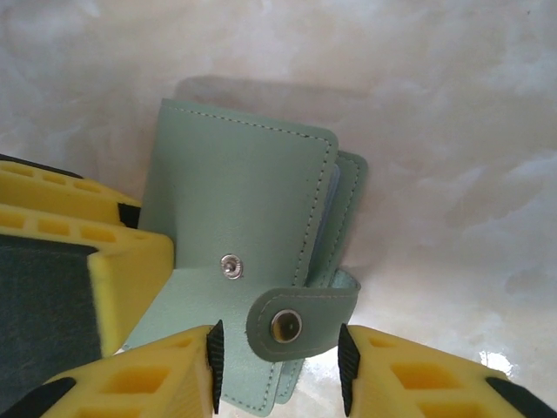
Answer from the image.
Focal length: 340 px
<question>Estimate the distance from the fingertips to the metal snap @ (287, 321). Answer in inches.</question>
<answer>0.2 in.</answer>
